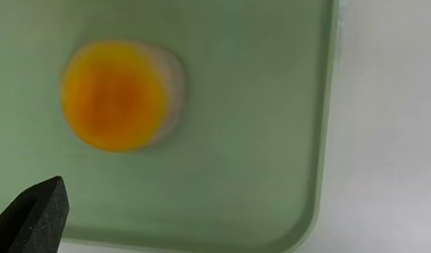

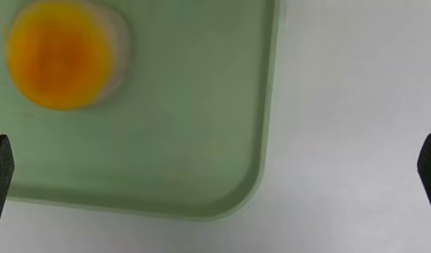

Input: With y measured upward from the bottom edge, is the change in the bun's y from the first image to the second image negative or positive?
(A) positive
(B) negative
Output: (A)
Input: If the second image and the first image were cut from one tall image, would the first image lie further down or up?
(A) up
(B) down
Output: (A)
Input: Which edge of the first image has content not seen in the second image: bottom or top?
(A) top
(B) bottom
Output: (A)
